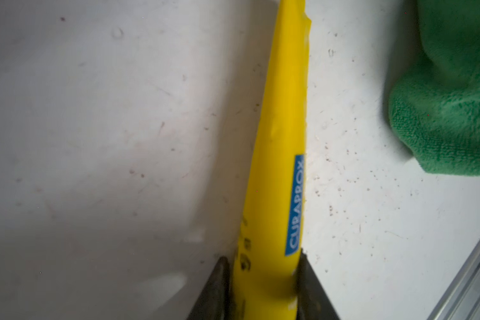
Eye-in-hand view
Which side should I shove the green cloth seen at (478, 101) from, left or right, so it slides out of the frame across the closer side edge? left
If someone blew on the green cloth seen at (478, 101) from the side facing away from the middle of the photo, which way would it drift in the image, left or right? left
